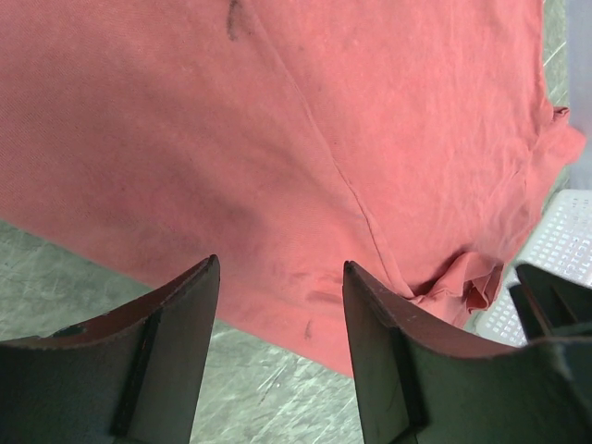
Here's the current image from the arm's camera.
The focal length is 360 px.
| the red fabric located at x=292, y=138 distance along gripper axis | 0.087 meters |
